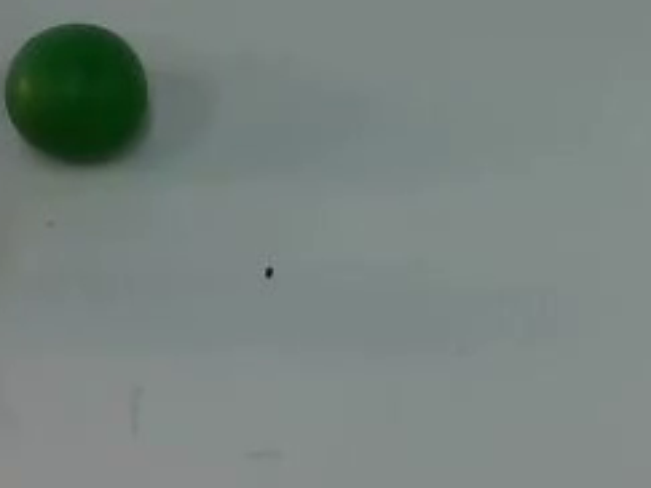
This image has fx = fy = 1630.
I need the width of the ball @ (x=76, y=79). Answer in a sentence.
The breadth of the ball @ (x=76, y=79) is about 4.3 centimetres.

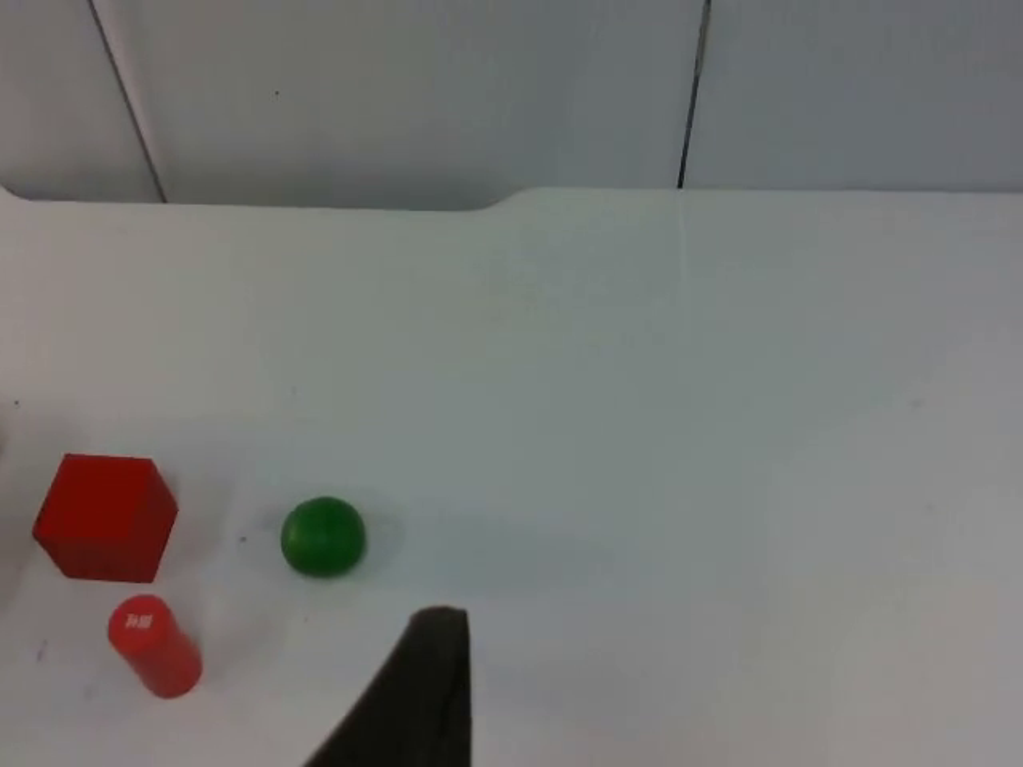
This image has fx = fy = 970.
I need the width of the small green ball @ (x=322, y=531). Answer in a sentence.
The breadth of the small green ball @ (x=322, y=531) is about 4.3 centimetres.

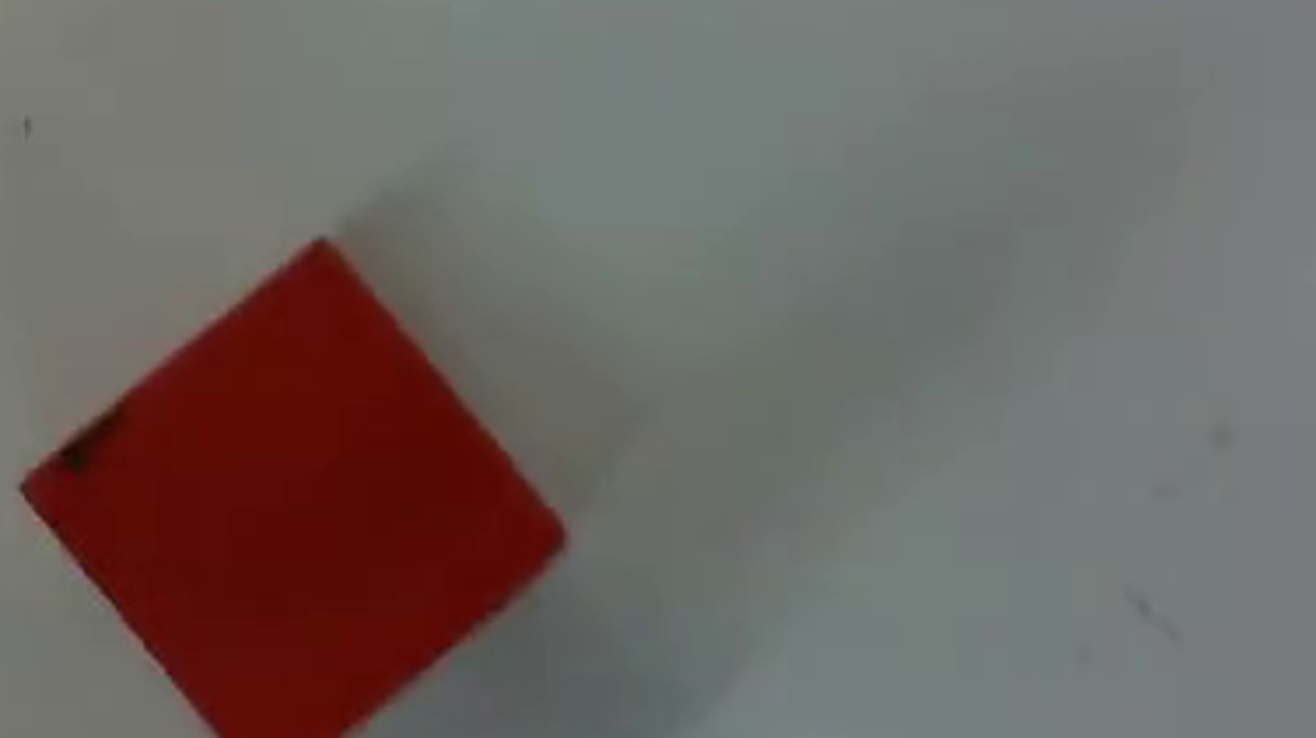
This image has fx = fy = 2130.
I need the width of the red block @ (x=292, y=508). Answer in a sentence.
The breadth of the red block @ (x=292, y=508) is about 4.8 centimetres.

